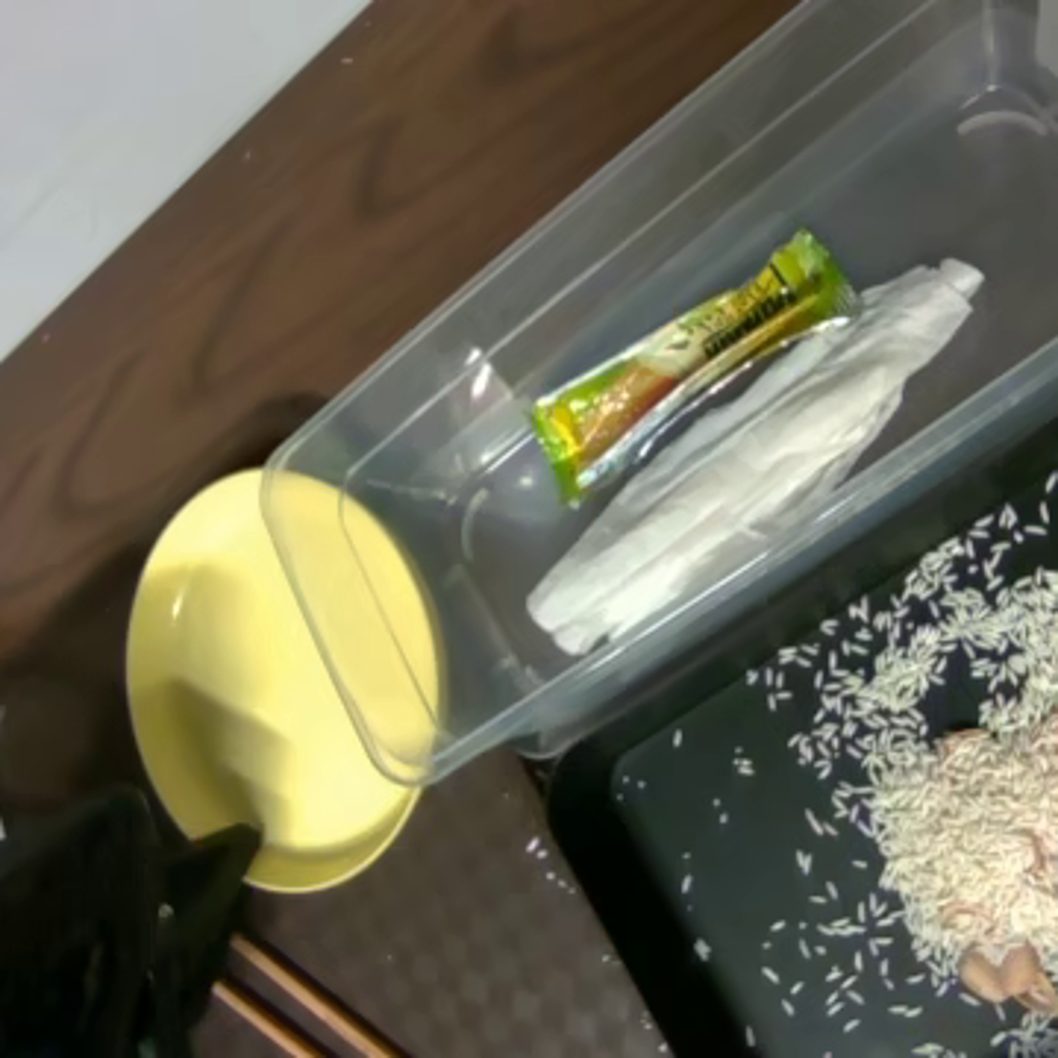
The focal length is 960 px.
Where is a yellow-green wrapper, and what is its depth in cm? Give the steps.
Position in the image: (759, 312)
Endpoints: (546, 459), (827, 256)
Size in pixels = √((827 − 546)² + (459 − 256)²) = 347 px
Real size ≈ 13.3 cm
Distance = focal length × real size / size in pixels = 960 × 13.3 / 347 = 36.8 cm
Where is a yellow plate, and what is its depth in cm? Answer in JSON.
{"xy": [251, 747], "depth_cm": 45.1}
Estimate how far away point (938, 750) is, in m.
0.336
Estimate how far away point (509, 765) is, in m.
0.400
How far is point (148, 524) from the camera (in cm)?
49.3
